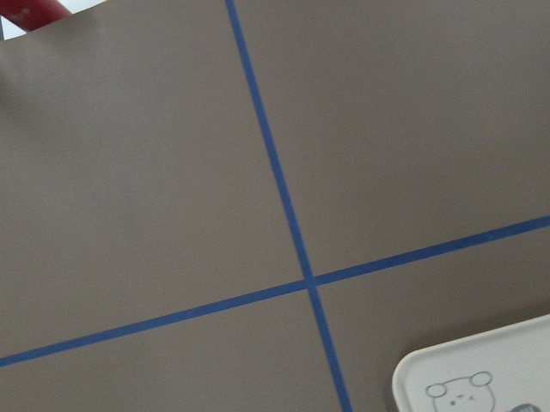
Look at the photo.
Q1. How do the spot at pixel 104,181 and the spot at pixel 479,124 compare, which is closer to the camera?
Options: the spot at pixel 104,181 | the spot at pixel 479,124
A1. the spot at pixel 479,124

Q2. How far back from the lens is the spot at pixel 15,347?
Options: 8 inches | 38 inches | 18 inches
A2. 18 inches

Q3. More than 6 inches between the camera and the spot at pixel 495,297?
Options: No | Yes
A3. Yes

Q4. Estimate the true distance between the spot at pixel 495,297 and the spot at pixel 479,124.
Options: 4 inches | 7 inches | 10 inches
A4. 7 inches

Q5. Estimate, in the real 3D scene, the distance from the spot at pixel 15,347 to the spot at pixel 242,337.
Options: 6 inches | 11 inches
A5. 11 inches

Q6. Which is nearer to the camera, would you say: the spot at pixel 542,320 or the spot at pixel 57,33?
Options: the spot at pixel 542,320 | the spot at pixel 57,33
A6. the spot at pixel 542,320

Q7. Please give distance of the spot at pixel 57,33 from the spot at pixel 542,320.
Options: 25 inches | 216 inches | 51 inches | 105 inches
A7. 25 inches

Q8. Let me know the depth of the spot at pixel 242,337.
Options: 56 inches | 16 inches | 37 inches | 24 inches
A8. 16 inches

